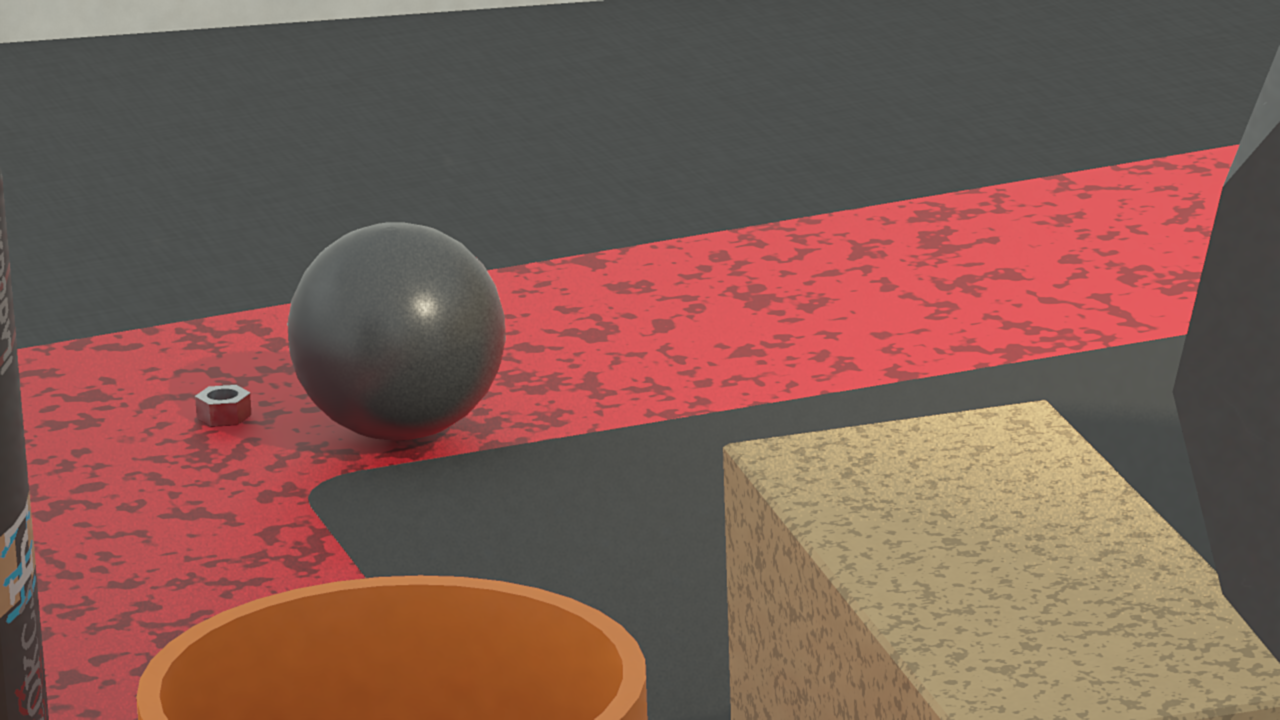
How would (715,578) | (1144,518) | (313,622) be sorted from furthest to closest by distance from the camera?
(715,578) → (1144,518) → (313,622)

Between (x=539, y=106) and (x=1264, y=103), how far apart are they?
3382 millimetres

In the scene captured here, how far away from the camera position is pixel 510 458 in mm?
948

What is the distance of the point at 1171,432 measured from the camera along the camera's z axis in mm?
949

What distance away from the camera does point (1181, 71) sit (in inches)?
154.75

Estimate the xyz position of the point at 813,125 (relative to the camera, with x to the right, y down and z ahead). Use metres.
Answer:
(0.138, -0.186, 3.833)

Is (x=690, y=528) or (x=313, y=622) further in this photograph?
(x=690, y=528)

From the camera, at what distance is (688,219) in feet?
11.925

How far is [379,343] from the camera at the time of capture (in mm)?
934

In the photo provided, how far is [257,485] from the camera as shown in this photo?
940 millimetres

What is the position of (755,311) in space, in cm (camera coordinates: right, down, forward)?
(2.4, -1.0, 102.1)

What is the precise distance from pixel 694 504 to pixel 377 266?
7.8 cm

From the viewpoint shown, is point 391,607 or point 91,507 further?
point 91,507

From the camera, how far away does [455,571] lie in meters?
0.897

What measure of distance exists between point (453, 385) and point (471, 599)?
0.901ft

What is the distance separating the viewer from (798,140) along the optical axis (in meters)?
3.800

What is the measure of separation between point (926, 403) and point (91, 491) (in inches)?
6.59

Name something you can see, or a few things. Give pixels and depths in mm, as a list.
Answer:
- nut [223, 405]: 968 mm
